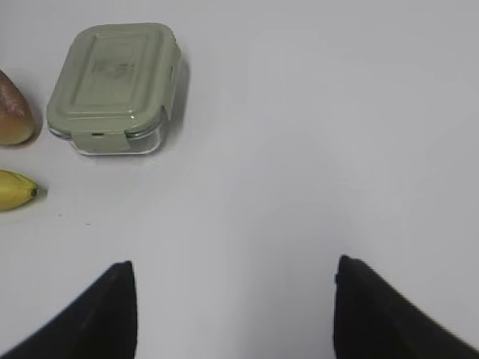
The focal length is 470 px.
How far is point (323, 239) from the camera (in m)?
0.378
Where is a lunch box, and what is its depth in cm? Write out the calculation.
Position in the image: (115, 85)
Edge pixels: (54, 89), (176, 89)
Apparent span = 176 − 54 = 122 px
Physical span ≈ 10.7 cm
Distance from the camera = focal length × physical span ÷ apparent span = 470 × 10.7 ÷ 122 = 41.2 cm
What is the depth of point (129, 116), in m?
0.393
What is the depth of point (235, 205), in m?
0.404
